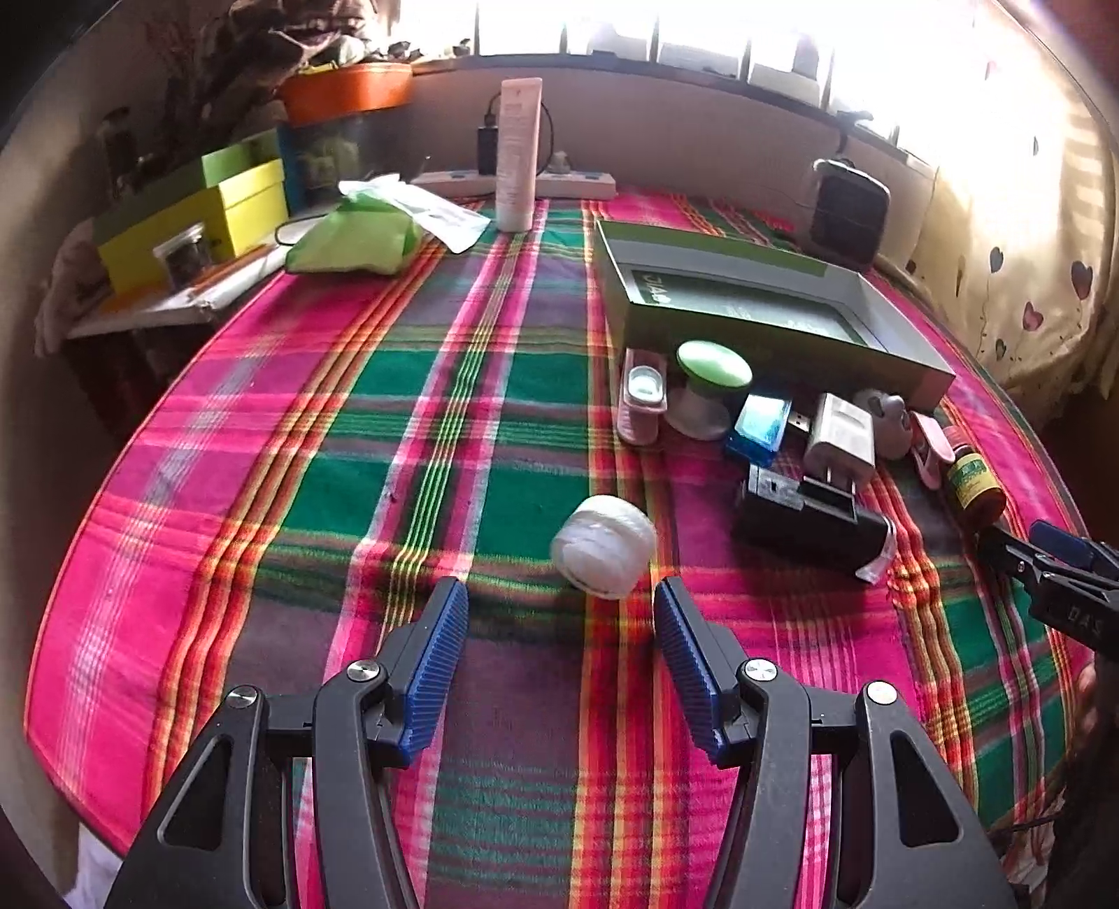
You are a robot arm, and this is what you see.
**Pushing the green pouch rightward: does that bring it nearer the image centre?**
yes

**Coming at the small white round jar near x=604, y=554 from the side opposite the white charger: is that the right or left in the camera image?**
left

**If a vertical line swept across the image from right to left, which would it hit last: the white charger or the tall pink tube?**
the tall pink tube

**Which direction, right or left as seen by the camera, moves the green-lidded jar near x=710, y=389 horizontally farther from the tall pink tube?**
right

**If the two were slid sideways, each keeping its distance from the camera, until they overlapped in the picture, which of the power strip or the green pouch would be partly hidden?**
the power strip

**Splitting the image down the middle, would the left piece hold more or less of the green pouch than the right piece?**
more

